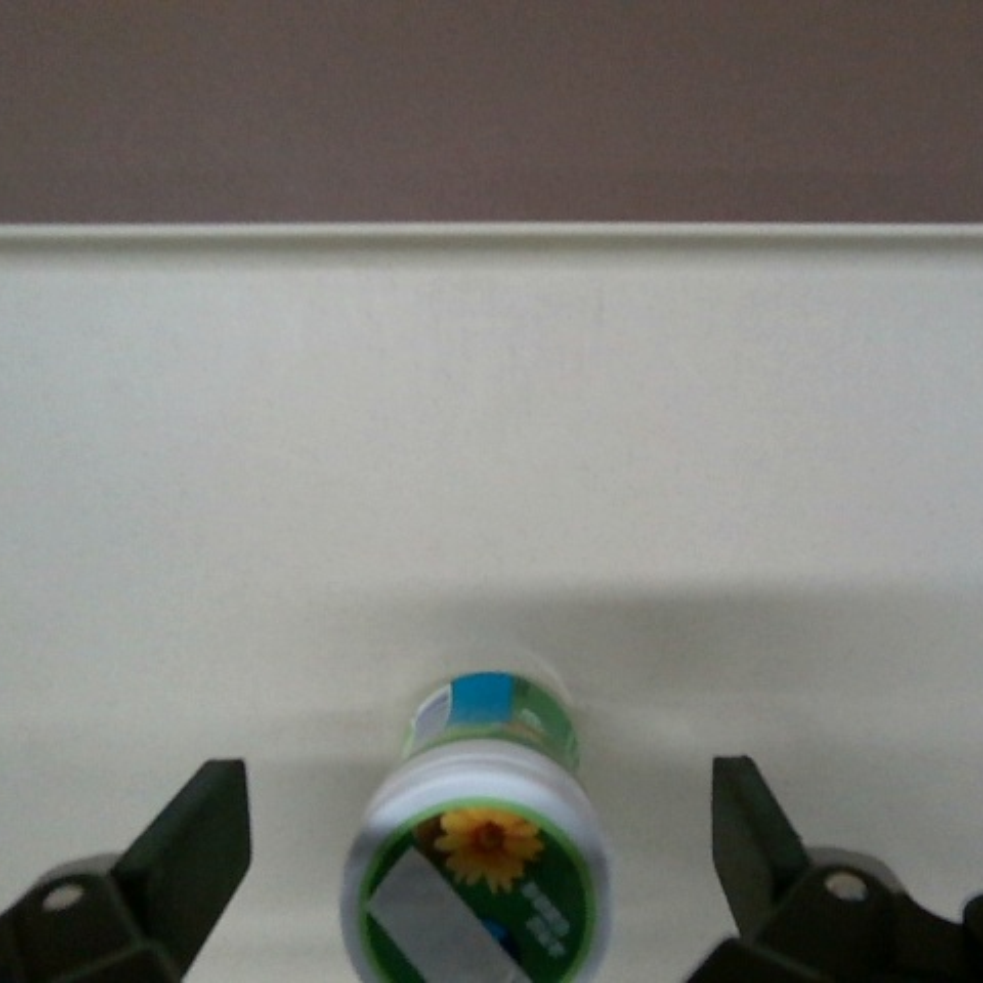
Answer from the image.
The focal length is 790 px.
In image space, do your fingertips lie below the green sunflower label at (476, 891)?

No

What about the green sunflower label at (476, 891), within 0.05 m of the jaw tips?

Yes

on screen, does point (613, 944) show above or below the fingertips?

Below

